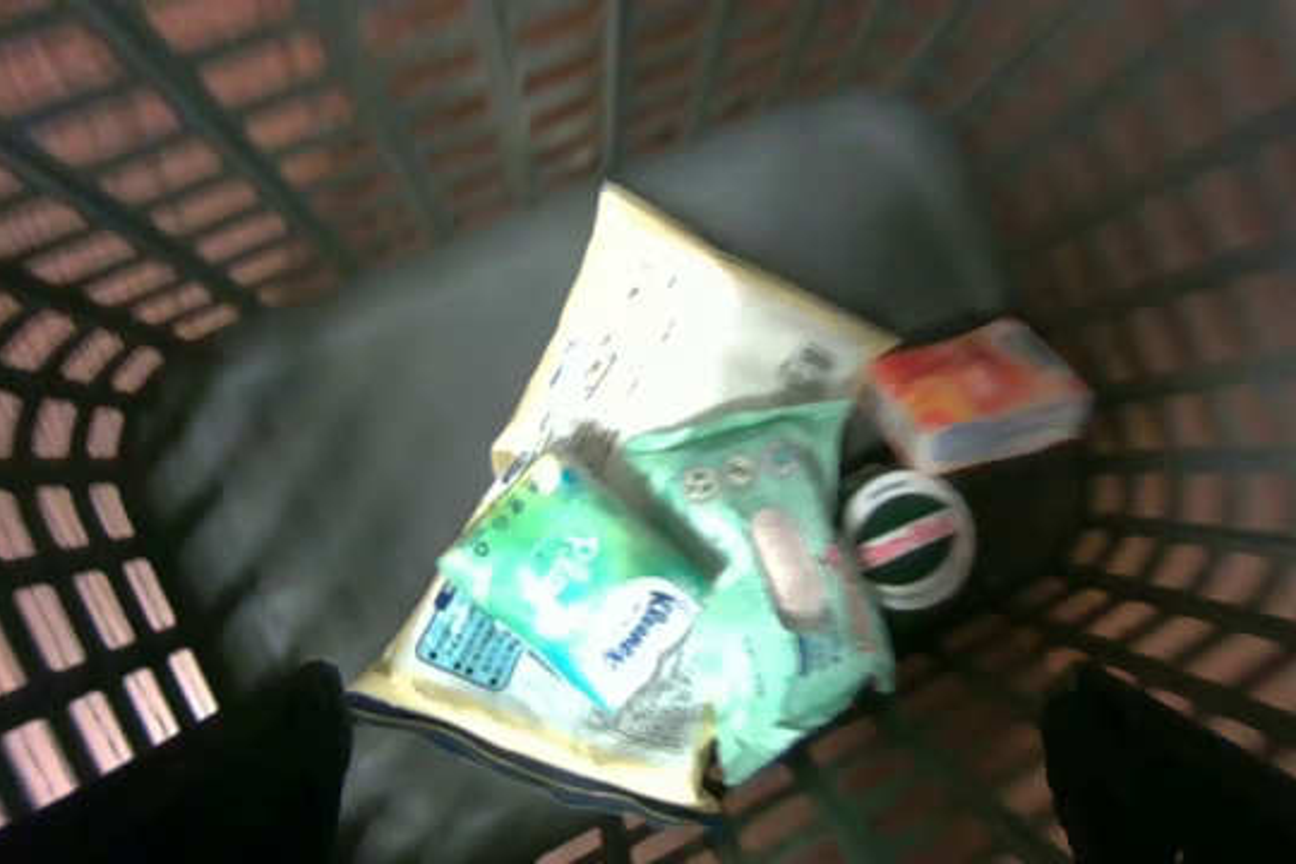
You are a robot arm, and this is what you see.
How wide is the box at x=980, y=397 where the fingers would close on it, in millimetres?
Roughly 53 mm.

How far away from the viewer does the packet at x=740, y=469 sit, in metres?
0.28 m or so.

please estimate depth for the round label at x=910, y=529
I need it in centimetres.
Roughly 32 cm.

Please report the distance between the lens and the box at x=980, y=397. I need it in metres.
Roughly 0.30 m from the viewpoint.

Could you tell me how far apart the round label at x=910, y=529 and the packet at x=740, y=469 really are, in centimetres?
Around 8 cm, point to point.

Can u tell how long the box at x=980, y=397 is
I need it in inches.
Maybe 3 in.

